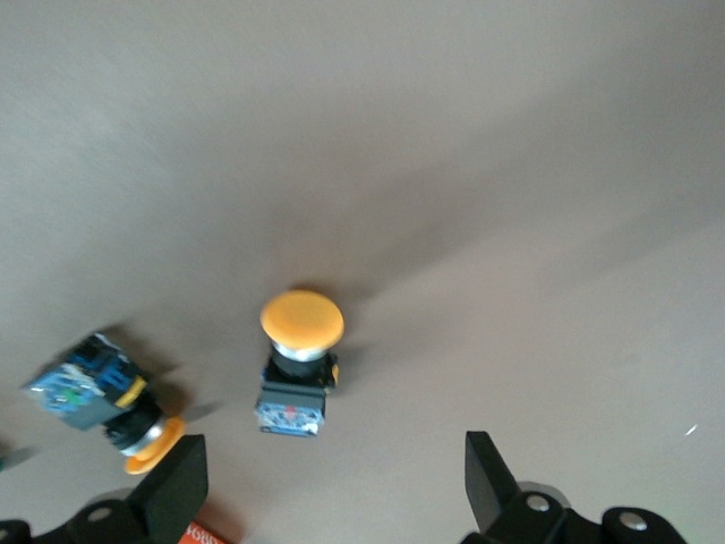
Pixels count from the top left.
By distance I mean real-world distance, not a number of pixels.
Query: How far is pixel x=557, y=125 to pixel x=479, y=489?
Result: 14.6 cm
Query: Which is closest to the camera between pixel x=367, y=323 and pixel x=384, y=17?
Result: Pixel x=384, y=17
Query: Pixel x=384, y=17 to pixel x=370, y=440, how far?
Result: 23.6 cm
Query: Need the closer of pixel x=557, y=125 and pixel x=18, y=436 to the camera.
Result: Pixel x=557, y=125
